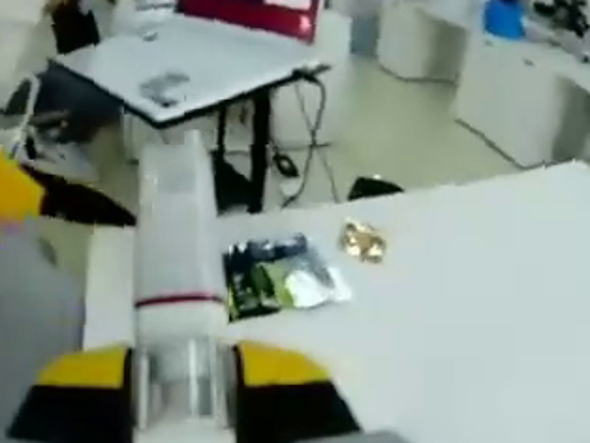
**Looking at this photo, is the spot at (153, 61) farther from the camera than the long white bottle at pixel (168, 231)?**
yes

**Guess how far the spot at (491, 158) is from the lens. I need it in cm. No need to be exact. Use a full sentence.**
The spot at (491, 158) sits 245 centimetres from the camera.

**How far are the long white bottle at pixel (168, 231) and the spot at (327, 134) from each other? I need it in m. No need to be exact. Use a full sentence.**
As the crow flies, the long white bottle at pixel (168, 231) to the spot at (327, 134) is 2.19 metres.

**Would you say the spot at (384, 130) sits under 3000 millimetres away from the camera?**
yes

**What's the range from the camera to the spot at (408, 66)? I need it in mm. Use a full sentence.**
In this image, the depth of the spot at (408, 66) is roughly 3343 millimetres.

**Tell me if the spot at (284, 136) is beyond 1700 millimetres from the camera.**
yes

